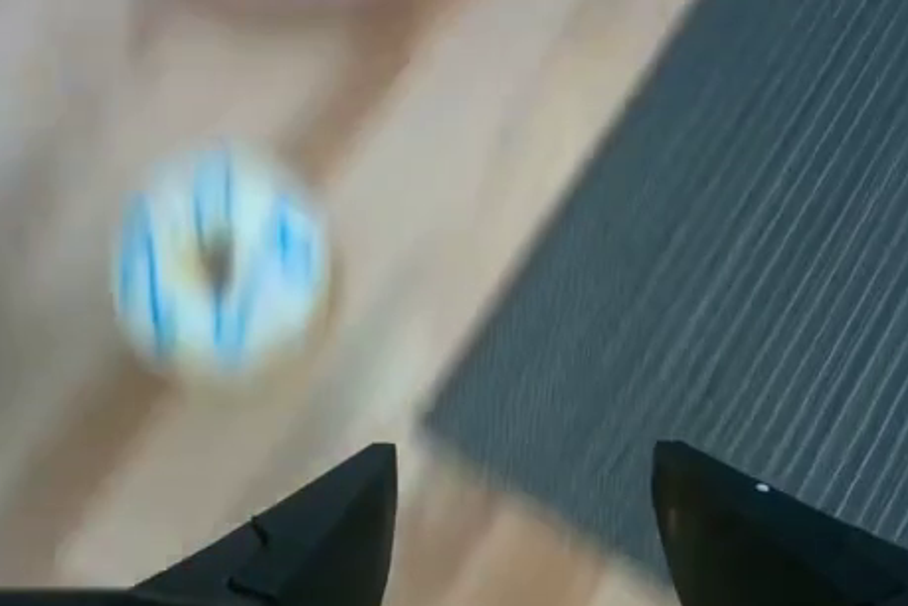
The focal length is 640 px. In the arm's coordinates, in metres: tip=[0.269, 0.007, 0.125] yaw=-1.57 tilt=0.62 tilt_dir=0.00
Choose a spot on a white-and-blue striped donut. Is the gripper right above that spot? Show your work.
White-and-blue striped donut: at (216, 252)
Going straight down, the gripper lands at: (500, 512)
Error right in the image ≈ -0.107 m
Error up in the image ≈ 0.094 m
Image right, in the arm's axes = (cos(yaw), sin(yaw)) = (cos(-1.57), sin(-1.57)) = (0.001, -1.000)
Image up, in the arm's axes = (-sin(yaw), cos(yaw)) = (1.000, 0.001)
Move = error right × image right + error up × image up = -0.107 × (0.001, -1.000) + 0.094 × (1.000, 0.001) = (0.094, 0.107) m
Goal = tip + move = (0.269, 0.007) + (0.094, 0.107) = (0.363, 0.114) m
Length of the move = √(0.094² + 0.107²) = 0.142 m
Lined up (within 0.02 m)? 0.142 ≥ 0.02, so no
